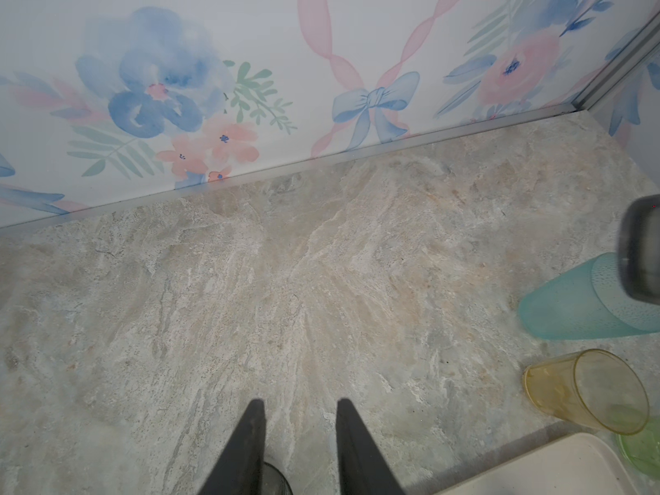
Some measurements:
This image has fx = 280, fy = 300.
What's the distance from my viewpoint to the point at (63, 246)?
35.7 cm
From where this photo was taken, how far away is the point at (508, 330)?
40.3 cm
Next, the distance between the point at (232, 281) and the point at (320, 263).
12.7 cm
